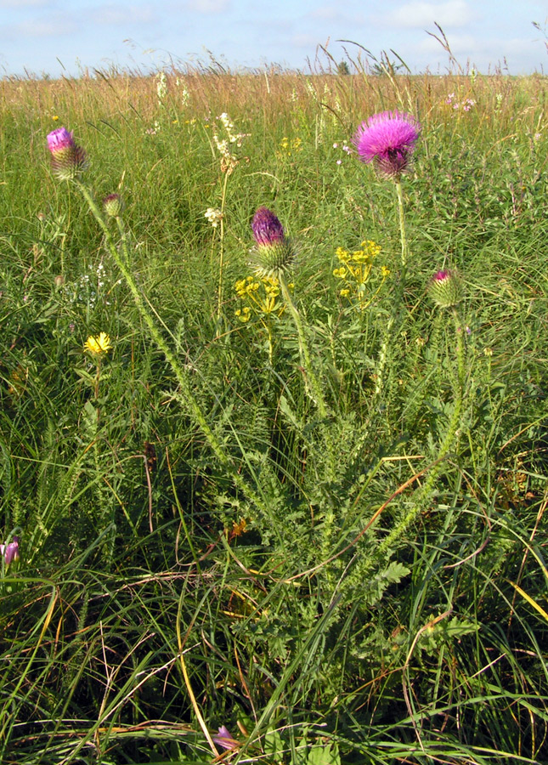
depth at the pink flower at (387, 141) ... 65.1 cm
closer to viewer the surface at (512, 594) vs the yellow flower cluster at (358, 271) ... the surface at (512, 594)
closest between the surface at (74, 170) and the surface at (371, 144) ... the surface at (74, 170)
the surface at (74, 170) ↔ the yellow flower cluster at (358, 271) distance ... 31.0 cm
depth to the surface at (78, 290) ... 76.0 cm
